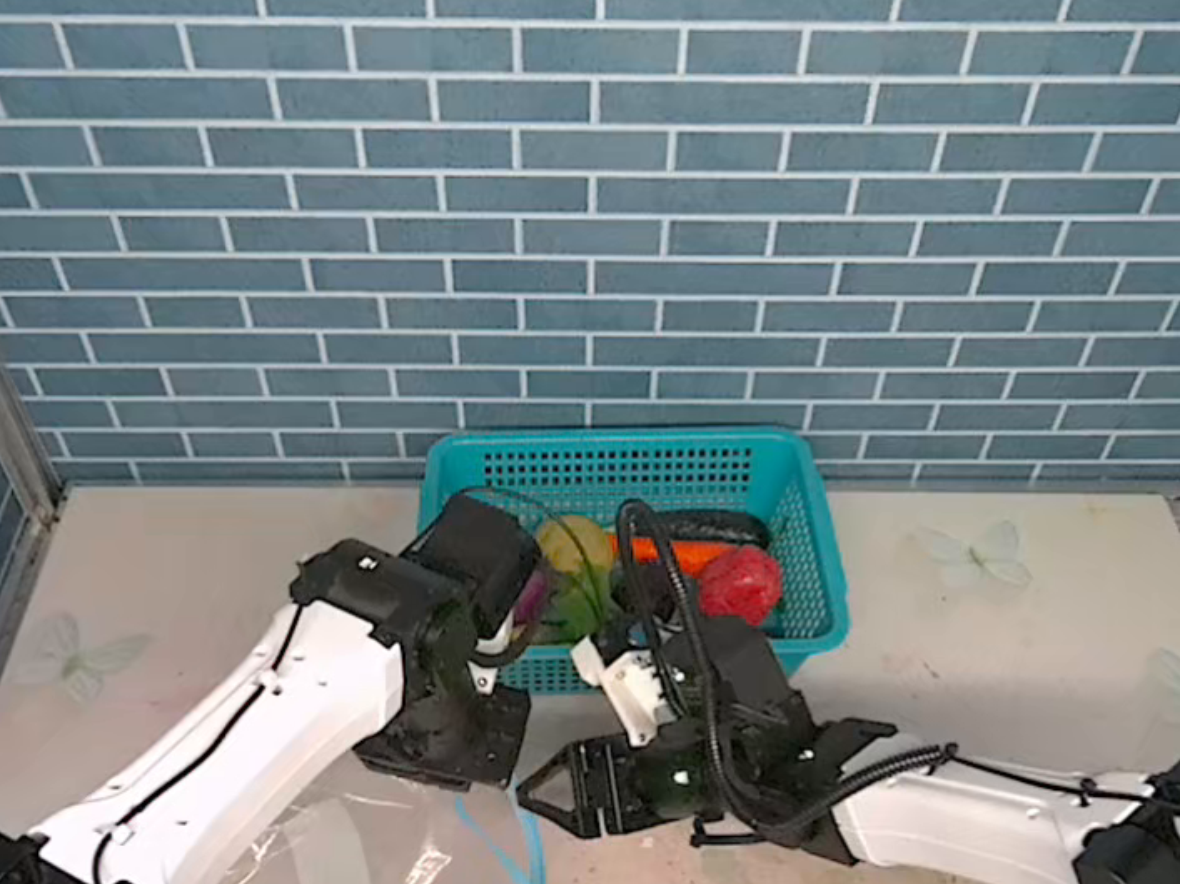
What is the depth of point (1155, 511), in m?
1.234
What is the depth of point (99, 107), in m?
0.949
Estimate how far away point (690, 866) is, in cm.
97.1
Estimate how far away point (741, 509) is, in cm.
118.8
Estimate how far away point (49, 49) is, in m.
0.918
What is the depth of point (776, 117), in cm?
97.6
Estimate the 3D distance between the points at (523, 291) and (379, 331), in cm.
14.0
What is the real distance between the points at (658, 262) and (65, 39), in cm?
49.2
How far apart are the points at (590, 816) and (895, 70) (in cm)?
60.8
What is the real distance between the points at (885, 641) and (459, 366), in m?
0.473
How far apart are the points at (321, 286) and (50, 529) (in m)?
0.396
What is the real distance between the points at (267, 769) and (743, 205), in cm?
69.1
